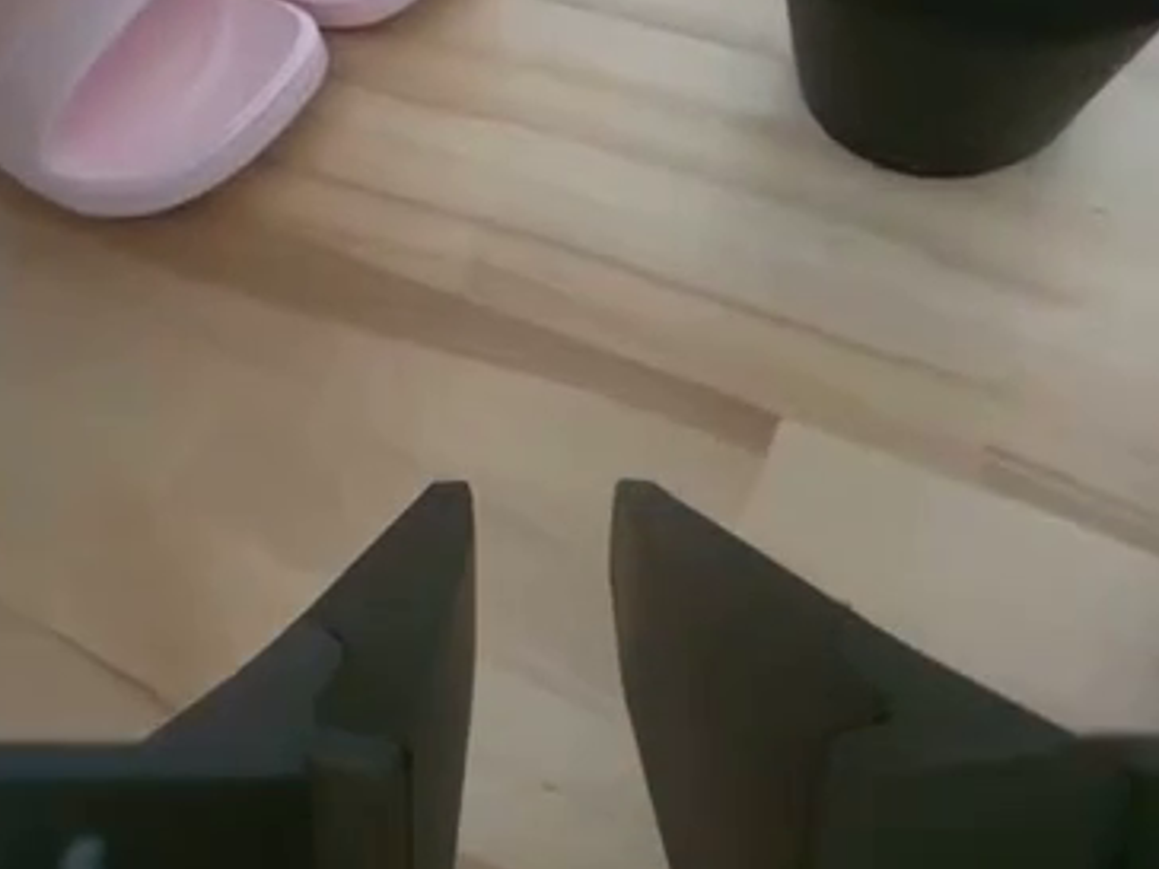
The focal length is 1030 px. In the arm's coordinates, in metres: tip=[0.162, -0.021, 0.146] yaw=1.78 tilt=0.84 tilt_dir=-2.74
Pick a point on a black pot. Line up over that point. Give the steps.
Black pot: at (956, 58)
Where the gripper would land: (638, 700)
Offset right in the picture ≈ 0.088 m
Offset up in the picture ≈ 0.134 m
Picture right, in the arm's axes = (cos(yaw), sin(yaw)) = (cos(1.78), sin(1.78)) = (-0.208, 0.978)
Picture up, in the arm's axes = (-sin(yaw), cos(yaw)) = (-0.978, -0.208)
Move = offset right * picture right + offset up * picture up = 0.088 * (-0.208, 0.978) + 0.134 * (-0.978, -0.208) = (-0.149, 0.058) m
New position = tip + move = (0.162, -0.021) + (-0.149, 0.058) = (0.013, 0.037) m
Length of the move = sqrt((-0.149)^2 + 0.058^2) = 0.160 m
Already lined up (within 0.02 m)? 0.160 >= 0.02, so no
